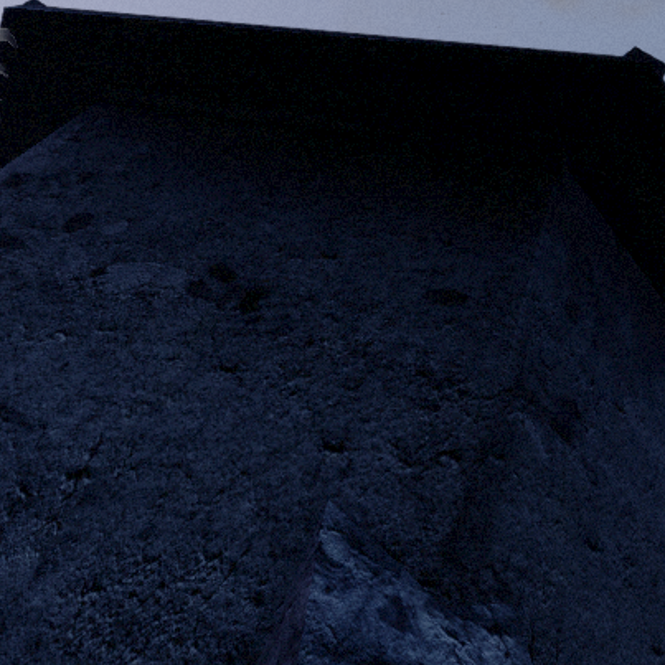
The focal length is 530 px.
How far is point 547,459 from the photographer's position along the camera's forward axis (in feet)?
6.83

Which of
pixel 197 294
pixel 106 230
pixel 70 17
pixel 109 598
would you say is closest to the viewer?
pixel 109 598

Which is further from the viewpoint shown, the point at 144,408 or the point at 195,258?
the point at 195,258

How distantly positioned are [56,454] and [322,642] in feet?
4.32

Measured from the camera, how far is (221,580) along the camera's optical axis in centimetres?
179

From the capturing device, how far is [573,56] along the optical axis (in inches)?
84.9

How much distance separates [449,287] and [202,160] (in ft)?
6.03

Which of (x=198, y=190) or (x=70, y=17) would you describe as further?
(x=70, y=17)

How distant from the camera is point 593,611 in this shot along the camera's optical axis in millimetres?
2056

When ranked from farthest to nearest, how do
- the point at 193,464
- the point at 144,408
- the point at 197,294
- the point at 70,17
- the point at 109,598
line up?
the point at 70,17
the point at 197,294
the point at 144,408
the point at 193,464
the point at 109,598

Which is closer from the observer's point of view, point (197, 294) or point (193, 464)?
point (193, 464)

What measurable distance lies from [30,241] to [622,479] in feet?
10.6

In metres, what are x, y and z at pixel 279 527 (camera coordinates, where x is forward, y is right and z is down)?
(1.85, -0.16, 0.61)

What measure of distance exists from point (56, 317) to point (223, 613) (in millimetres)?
1565

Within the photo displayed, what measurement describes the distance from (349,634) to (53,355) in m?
1.76

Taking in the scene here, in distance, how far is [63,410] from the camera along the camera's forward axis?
2.28m

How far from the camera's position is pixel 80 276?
276cm

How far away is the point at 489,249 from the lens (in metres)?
2.43

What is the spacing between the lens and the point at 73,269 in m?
2.80

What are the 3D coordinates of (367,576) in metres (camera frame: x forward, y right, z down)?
(1.60, 0.11, 0.67)

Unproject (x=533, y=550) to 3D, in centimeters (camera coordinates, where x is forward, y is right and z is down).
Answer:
(192, 72, 76)

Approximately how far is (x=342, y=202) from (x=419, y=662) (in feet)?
6.81

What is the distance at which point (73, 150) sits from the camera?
354 centimetres
